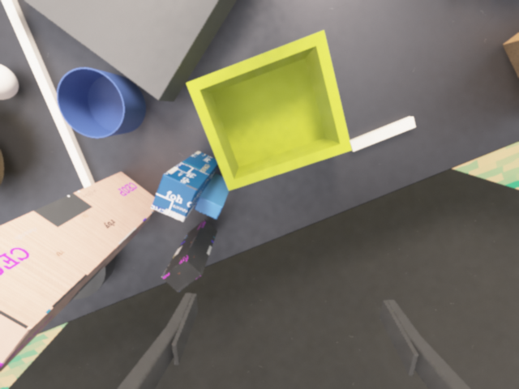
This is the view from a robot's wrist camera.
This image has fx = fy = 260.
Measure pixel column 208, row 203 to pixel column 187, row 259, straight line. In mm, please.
59
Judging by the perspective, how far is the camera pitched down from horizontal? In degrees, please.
72
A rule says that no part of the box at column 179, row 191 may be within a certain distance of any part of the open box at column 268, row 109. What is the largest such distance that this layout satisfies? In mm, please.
11
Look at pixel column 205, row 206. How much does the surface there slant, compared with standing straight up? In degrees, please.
90
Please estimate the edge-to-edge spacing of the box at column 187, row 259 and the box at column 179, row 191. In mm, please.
47
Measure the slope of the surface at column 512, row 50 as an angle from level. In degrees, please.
90
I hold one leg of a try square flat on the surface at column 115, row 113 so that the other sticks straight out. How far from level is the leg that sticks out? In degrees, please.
90
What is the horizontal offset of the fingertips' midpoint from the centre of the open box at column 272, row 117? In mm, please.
99
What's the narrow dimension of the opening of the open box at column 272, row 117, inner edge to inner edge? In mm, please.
83
